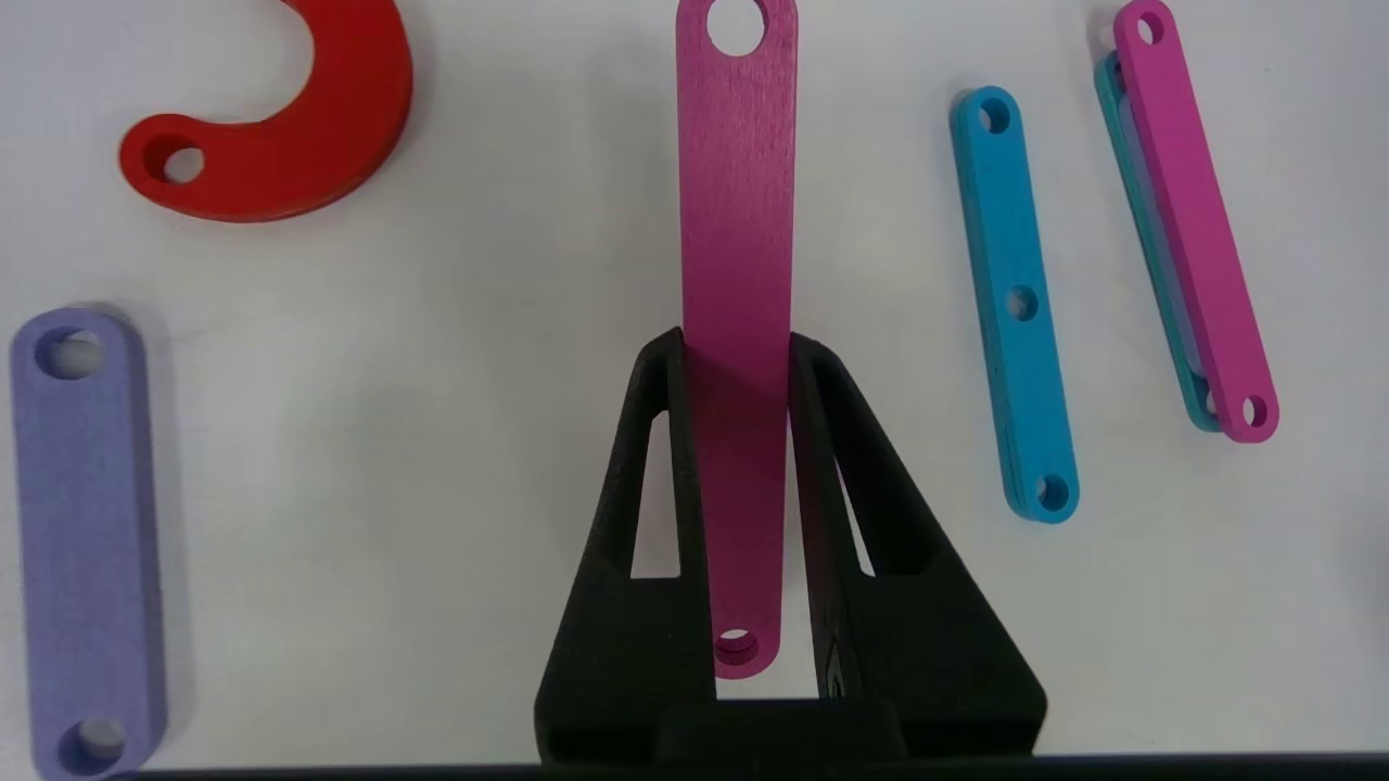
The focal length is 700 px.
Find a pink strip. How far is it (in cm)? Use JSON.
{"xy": [736, 216], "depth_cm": 11.2}
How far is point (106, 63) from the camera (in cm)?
14.0
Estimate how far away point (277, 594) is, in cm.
14.0
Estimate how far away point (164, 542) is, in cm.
13.6
